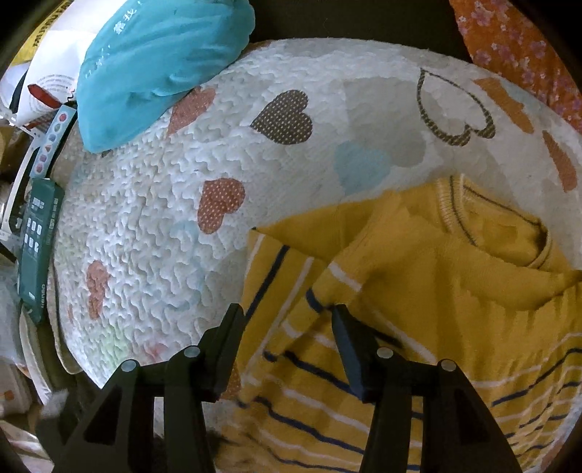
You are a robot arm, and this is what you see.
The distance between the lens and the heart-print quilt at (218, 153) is twenty-one centimetres.
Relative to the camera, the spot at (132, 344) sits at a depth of nineteen centimetres.
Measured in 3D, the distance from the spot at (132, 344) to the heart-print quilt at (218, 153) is twenty-three centimetres.
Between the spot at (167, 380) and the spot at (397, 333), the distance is twelve centimetres.
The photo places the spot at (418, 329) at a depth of eleven centimetres.
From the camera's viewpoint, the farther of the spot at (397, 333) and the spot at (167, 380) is the spot at (397, 333).
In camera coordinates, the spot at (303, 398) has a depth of thirteen centimetres.
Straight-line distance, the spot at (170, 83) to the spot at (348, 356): thirty-six centimetres.
